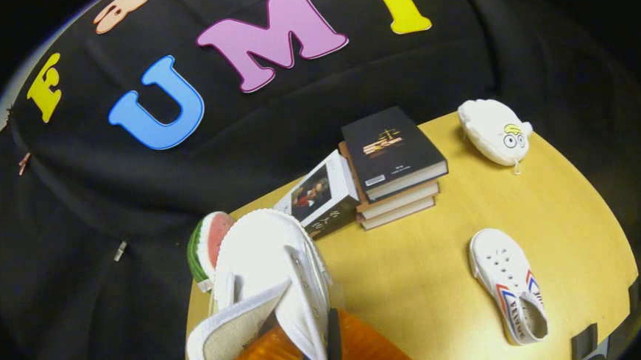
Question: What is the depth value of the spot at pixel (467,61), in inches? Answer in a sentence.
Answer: From where the picture was taken, the spot at pixel (467,61) is about 26.2 in away.

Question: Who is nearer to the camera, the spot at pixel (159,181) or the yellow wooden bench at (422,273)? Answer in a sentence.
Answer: Checking the spot at pixel (159,181) against the yellow wooden bench at (422,273), the one with less depth is the yellow wooden bench at (422,273).

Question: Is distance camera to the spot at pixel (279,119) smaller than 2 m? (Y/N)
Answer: Y.

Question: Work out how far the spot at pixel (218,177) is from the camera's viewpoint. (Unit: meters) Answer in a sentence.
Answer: The spot at pixel (218,177) is at a depth of 0.809 m.

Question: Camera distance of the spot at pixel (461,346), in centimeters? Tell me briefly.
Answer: The spot at pixel (461,346) sits 23.6 cm from the camera.

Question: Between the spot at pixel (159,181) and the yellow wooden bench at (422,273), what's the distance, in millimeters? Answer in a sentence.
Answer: The distance from the spot at pixel (159,181) to the yellow wooden bench at (422,273) is 880 mm.

